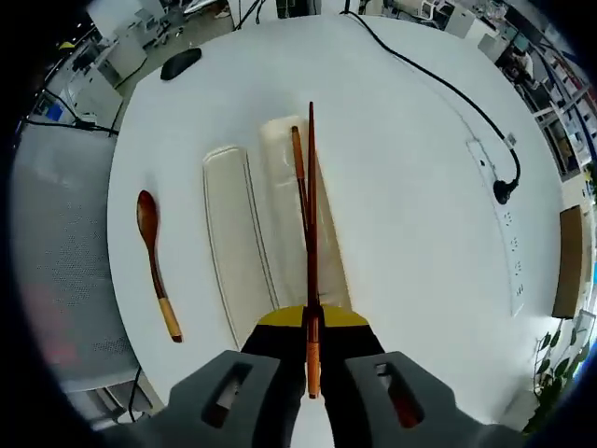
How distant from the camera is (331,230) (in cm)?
18.0

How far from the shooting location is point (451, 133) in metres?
0.214

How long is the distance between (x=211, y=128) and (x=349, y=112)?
17.7 centimetres

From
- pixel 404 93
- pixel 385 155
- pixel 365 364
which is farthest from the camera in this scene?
pixel 404 93

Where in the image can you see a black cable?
[424, 70]

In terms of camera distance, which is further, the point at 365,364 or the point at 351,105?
the point at 351,105

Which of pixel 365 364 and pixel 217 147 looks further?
pixel 217 147

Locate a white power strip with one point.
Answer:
(511, 245)

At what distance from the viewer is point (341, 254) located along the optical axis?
17.8 cm

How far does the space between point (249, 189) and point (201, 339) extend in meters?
0.174

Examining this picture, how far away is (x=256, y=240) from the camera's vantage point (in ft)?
0.602

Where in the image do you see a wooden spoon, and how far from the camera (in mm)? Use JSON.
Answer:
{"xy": [147, 218], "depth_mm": 176}

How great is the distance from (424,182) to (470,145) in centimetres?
13.5

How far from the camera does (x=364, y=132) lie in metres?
0.210

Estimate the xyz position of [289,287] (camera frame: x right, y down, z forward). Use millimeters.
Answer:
(-18, 64, 174)

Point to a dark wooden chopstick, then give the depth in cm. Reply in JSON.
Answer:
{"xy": [298, 168], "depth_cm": 19.3}

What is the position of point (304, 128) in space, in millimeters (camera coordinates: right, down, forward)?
(-5, -101, 208)

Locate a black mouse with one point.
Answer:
(179,63)

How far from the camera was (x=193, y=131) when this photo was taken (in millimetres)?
215

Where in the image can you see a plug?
(505, 191)

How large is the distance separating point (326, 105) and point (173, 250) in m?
0.253

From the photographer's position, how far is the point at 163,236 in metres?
0.184

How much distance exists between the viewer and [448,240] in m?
0.183
